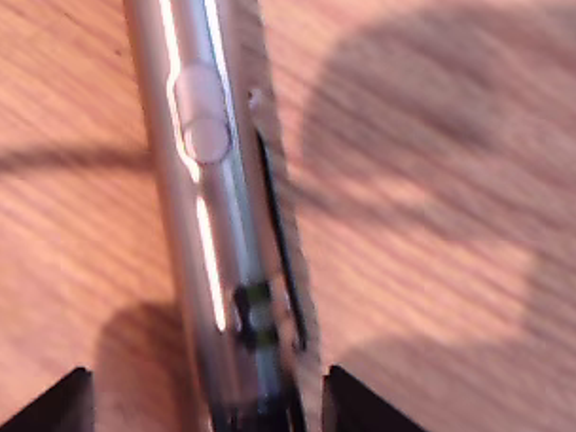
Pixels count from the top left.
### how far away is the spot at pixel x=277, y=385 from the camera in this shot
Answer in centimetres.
Roughly 13.3 centimetres

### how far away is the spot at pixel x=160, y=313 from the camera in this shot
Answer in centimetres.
Roughly 14.5 centimetres

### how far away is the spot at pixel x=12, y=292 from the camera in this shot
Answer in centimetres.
Roughly 14.2 centimetres

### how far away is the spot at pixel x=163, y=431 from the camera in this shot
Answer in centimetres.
Roughly 14.6 centimetres

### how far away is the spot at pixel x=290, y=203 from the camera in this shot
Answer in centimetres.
Roughly 14.6 centimetres

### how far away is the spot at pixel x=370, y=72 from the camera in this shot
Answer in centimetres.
Roughly 14.6 centimetres

